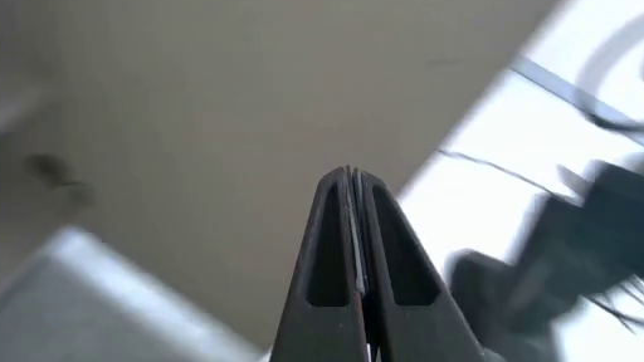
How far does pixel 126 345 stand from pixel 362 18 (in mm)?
641

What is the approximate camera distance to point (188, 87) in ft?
1.50

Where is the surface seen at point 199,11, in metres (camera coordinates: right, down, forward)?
(-0.117, -0.162, 0.400)

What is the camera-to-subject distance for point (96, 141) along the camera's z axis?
547 mm

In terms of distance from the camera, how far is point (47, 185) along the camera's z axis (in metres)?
0.64

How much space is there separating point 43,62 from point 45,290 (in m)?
0.39

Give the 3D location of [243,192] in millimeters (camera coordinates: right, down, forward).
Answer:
(-104, 16, 542)

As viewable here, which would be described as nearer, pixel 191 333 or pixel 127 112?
pixel 127 112

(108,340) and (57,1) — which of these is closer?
(57,1)

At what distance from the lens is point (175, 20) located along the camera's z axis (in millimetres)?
412

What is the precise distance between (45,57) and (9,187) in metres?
0.28

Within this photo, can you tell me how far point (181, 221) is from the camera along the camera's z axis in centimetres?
60.6

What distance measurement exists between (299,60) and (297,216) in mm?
214

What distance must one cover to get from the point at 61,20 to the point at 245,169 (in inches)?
9.87

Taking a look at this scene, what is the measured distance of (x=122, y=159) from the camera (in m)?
0.56

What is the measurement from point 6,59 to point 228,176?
0.29 m

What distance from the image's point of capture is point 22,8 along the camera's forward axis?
1.467 feet

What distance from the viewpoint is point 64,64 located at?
479 millimetres

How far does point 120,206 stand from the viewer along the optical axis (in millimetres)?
624

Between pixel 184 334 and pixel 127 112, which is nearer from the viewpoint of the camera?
pixel 127 112

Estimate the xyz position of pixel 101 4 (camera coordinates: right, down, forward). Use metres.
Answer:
(-0.223, -0.178, 0.422)
